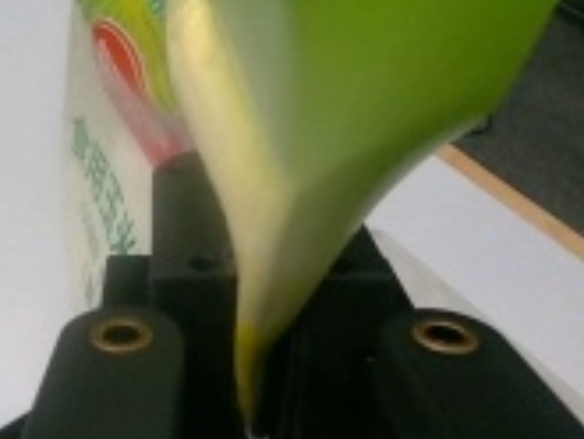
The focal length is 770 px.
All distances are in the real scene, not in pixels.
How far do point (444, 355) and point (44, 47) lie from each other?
47.9cm

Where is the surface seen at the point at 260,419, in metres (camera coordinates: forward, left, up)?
(0.086, 0.004, -0.022)

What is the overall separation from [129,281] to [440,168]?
15.73 inches

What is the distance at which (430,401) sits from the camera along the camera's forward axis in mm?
69

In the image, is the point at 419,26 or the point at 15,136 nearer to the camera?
the point at 419,26

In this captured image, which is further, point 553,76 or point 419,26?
point 553,76

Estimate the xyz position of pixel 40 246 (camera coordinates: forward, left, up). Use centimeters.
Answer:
(38.3, 12.9, -1.4)

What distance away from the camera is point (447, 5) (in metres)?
0.059

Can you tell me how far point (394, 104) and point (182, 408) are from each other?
0.101 ft

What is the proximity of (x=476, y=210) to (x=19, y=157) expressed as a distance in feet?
0.852

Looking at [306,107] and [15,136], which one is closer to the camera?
[306,107]

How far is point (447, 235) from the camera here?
0.435m

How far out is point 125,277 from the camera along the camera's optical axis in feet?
0.296

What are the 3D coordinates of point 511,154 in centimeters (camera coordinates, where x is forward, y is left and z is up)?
(155.2, -40.9, 12.7)

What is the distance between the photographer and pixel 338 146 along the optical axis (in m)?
0.069

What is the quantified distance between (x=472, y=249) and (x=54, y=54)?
29.0 cm

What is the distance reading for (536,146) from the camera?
1.578m

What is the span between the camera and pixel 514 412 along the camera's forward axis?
0.068m

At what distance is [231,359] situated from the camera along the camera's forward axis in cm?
8.3

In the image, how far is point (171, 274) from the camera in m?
0.081

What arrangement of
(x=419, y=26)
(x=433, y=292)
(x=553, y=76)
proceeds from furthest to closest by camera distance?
(x=553, y=76) → (x=433, y=292) → (x=419, y=26)

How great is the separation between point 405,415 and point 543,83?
176.4 cm

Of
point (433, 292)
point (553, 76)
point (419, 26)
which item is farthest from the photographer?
point (553, 76)
